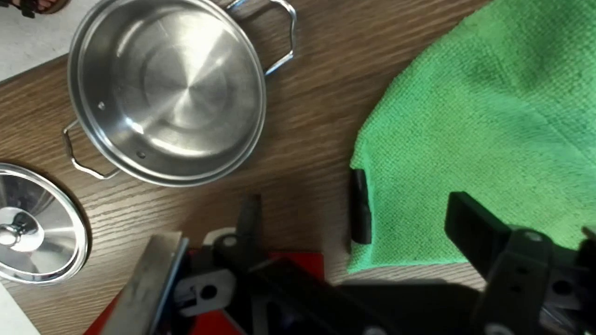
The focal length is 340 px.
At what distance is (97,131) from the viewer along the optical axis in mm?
191

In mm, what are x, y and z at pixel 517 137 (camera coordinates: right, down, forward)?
(111, -16, 175)

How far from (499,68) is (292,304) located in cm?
14.6

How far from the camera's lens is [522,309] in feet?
0.248

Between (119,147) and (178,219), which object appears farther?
(178,219)

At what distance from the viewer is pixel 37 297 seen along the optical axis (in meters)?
0.273

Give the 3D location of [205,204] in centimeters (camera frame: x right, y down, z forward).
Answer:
(-6.4, 2.4, 23.2)

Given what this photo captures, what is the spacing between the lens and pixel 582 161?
16.7cm

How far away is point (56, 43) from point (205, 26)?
0.092 metres

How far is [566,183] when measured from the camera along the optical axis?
7.04 inches

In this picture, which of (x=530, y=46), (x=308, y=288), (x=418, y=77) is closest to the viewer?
(x=308, y=288)

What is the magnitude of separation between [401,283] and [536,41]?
12.6cm

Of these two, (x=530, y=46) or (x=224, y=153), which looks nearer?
(x=530, y=46)

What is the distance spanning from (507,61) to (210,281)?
0.517 ft

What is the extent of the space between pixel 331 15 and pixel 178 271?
0.494 ft

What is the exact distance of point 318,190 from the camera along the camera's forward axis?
8.70 inches

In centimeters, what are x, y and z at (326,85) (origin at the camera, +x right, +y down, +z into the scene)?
(1.5, -4.8, 19.7)

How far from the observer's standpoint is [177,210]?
23.5 cm

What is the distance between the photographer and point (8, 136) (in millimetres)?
226

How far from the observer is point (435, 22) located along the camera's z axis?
0.181 m

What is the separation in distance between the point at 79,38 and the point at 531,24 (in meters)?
0.212

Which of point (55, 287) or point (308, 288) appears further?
point (55, 287)

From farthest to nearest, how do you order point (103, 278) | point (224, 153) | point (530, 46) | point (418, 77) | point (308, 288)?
point (103, 278)
point (224, 153)
point (418, 77)
point (530, 46)
point (308, 288)
